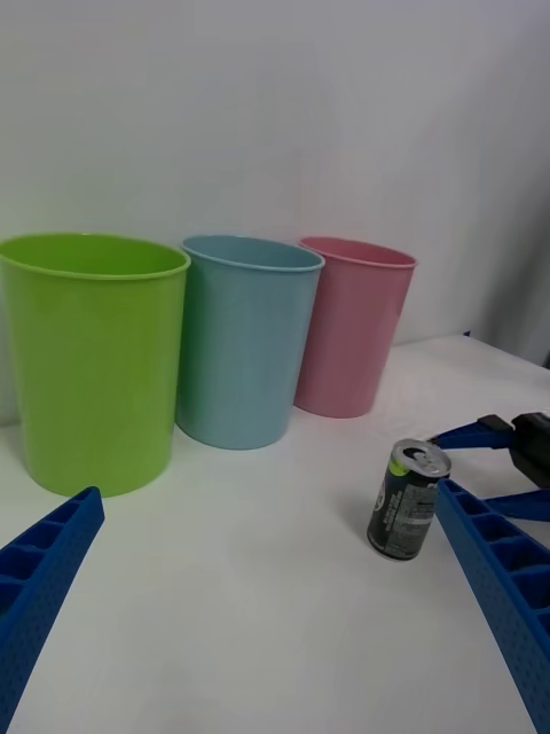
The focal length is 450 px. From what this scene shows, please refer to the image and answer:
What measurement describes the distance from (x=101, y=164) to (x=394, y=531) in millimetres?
464

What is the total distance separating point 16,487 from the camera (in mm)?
423

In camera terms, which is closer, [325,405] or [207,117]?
[207,117]

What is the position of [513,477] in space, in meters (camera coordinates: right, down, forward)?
(0.275, 0.124, 0.511)

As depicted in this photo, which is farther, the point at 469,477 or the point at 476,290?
the point at 476,290

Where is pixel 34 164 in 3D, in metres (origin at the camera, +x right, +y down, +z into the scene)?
(-0.235, -0.202, 0.439)

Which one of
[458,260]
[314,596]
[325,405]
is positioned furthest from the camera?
[458,260]

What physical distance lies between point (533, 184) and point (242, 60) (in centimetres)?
77.4

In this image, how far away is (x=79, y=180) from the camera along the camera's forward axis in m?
0.466

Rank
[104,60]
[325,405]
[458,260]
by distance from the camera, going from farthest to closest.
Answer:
[458,260] → [325,405] → [104,60]

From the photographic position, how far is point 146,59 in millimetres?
451

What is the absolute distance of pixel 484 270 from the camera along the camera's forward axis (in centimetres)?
102.5

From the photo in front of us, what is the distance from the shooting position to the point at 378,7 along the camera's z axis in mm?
581

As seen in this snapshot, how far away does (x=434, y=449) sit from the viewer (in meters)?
0.385

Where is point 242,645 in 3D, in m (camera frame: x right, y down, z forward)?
(-0.022, 0.195, 0.316)

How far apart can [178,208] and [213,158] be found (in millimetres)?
73

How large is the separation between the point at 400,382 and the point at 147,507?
1.627ft

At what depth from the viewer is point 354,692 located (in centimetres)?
29.7

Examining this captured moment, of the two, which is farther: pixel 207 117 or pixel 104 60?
pixel 207 117

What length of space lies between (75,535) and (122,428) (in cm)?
29.1

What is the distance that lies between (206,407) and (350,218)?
1.282 feet

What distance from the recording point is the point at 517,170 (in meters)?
0.928

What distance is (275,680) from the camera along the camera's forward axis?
0.296m
